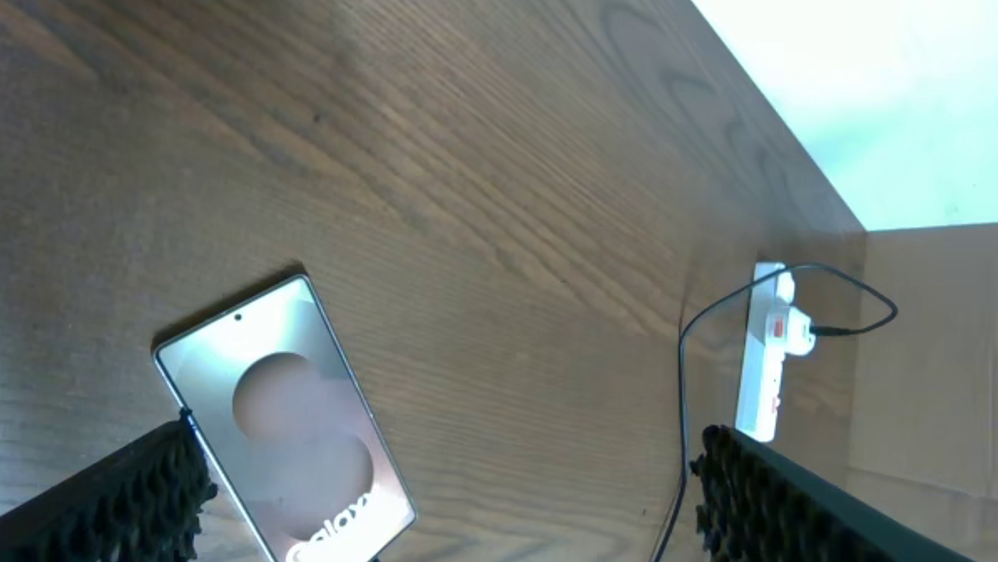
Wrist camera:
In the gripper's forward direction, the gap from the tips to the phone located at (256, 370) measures 14.0 cm.
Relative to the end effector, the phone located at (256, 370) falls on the left.
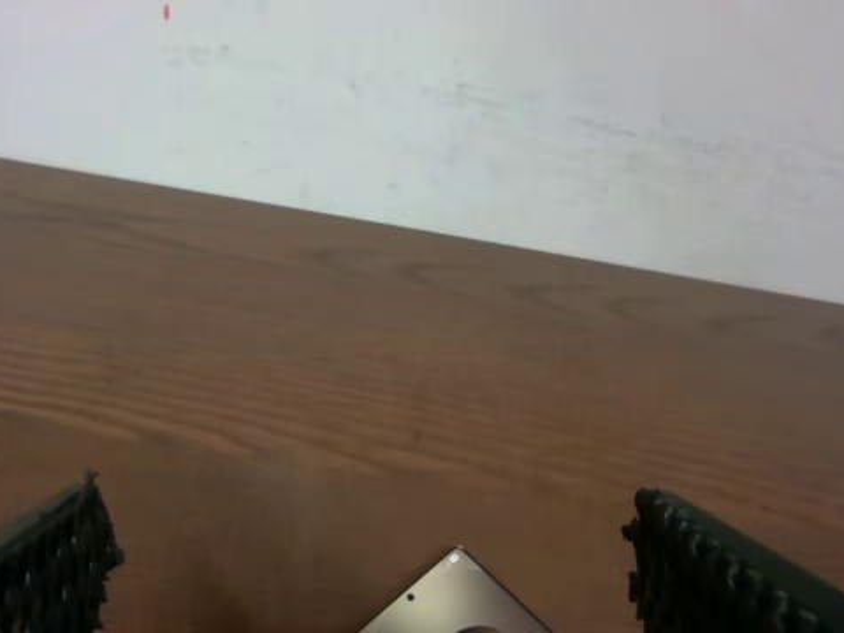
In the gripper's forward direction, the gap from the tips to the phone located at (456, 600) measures 10.0 cm.
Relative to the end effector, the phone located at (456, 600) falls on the right.
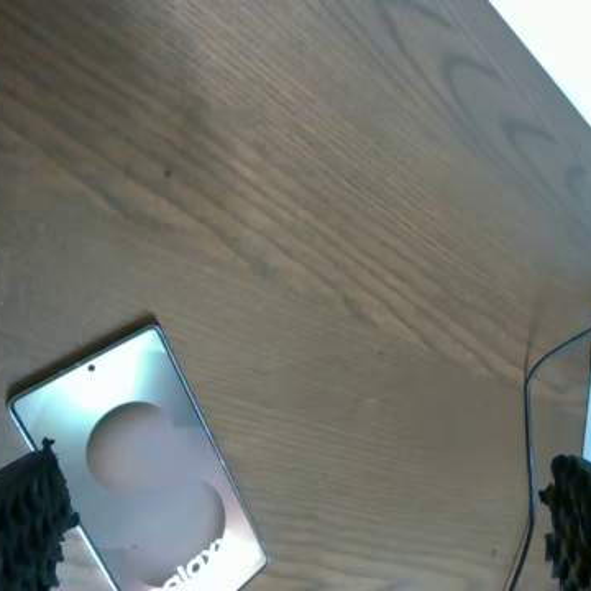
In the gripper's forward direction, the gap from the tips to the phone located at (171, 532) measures 13.1 cm.
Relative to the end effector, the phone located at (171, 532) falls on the left.
